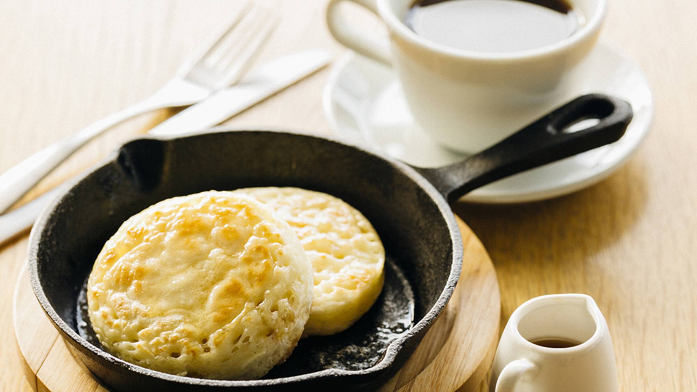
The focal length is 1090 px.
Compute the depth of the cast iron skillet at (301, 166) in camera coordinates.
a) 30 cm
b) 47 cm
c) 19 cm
b) 47 cm

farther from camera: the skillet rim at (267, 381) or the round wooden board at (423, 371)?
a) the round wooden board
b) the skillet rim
a) the round wooden board

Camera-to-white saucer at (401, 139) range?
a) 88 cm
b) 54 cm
b) 54 cm

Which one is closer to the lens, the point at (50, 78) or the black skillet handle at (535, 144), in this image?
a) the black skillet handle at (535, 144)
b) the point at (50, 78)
a) the black skillet handle at (535, 144)

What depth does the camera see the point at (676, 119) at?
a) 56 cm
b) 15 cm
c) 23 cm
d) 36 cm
a) 56 cm

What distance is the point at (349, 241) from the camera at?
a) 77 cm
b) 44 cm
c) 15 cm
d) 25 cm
b) 44 cm

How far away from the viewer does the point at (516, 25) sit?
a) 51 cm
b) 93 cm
a) 51 cm

